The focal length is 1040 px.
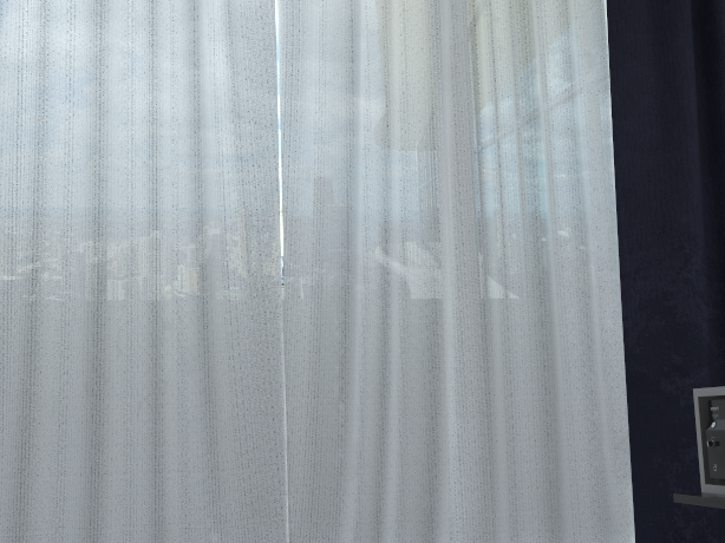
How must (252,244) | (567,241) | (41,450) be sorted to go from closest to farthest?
(41,450), (252,244), (567,241)

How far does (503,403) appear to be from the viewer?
106 inches

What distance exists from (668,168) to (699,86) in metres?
0.30

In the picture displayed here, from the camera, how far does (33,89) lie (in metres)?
2.53

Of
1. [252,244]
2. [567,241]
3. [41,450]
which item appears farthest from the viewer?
[567,241]

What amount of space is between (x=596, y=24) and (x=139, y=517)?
1766mm

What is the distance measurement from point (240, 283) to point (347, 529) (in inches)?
25.6

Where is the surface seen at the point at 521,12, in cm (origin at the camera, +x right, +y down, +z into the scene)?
(42, -69, 279)

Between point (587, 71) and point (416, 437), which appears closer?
point (416, 437)

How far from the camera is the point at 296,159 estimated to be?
2.64 meters

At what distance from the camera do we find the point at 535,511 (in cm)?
263

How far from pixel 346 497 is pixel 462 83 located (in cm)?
112

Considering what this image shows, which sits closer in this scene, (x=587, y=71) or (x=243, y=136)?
(x=243, y=136)

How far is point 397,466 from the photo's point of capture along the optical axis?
2614mm

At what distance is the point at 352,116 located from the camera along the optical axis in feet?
8.63

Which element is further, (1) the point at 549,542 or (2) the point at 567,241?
(2) the point at 567,241

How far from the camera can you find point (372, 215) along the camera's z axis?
8.81ft

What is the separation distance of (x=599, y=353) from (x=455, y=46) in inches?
35.6

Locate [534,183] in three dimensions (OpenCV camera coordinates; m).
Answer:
(0.45, -0.23, 2.73)

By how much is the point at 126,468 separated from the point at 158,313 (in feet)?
1.23

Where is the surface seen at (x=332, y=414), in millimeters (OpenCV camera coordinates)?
(-74, 349, 2549)

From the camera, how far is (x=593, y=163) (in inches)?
112

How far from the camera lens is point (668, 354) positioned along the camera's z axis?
2.75 m
